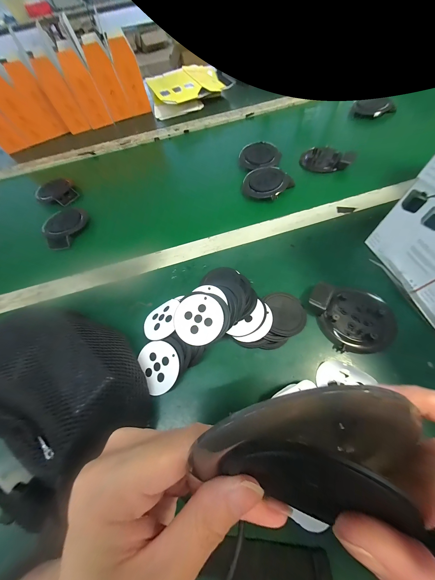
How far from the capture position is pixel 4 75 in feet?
1.491

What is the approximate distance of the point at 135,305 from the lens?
287mm

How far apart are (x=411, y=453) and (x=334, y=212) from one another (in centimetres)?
36.3

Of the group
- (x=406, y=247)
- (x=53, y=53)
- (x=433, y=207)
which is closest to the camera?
(x=433, y=207)

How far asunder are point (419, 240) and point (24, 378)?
0.465m

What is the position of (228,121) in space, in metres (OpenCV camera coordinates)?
(0.030, -0.474, 0.532)

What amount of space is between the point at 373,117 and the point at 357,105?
0.054 meters

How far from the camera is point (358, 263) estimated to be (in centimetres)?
28.5

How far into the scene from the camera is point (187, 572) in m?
0.067

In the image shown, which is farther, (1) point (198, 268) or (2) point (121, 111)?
(2) point (121, 111)

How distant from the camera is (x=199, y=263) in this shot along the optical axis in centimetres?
31.5

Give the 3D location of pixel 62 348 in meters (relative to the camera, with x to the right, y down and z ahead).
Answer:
(-0.170, 0.064, 0.208)

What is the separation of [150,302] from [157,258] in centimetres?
8.1

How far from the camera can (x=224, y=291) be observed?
250 mm

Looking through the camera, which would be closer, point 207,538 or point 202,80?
point 207,538

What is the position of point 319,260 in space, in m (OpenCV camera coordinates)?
(0.157, -0.046, 0.291)

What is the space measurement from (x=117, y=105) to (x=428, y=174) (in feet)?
2.419

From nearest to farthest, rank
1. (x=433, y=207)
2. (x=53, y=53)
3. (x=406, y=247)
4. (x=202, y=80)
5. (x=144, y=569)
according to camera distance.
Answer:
(x=144, y=569) < (x=433, y=207) < (x=406, y=247) < (x=53, y=53) < (x=202, y=80)

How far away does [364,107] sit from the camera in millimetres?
494

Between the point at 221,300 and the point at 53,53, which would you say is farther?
the point at 53,53

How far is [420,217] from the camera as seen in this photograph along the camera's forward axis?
0.221 m

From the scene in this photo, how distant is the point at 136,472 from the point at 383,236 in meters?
0.366

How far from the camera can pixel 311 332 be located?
9.79 inches
